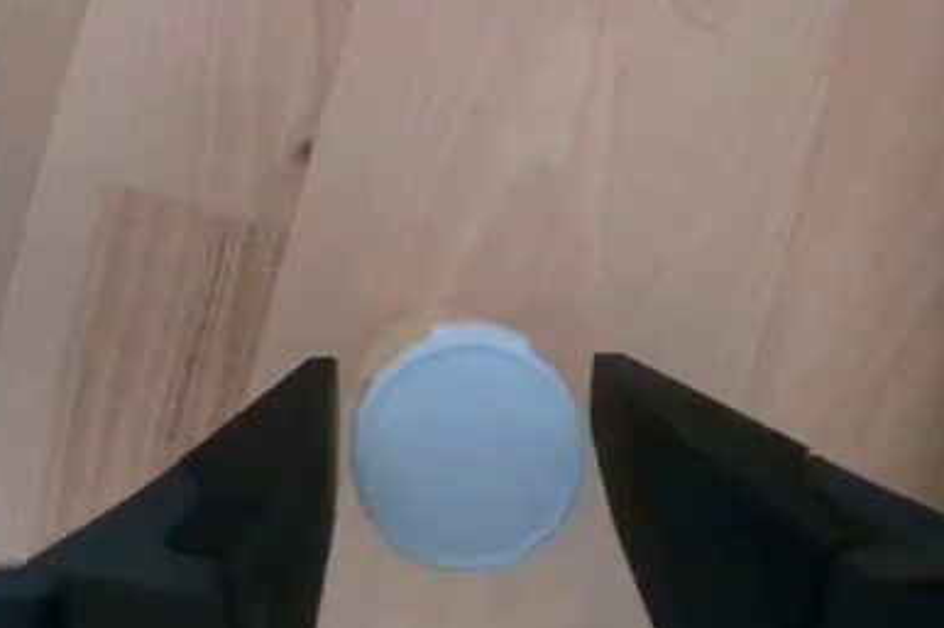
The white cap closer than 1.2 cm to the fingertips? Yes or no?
no
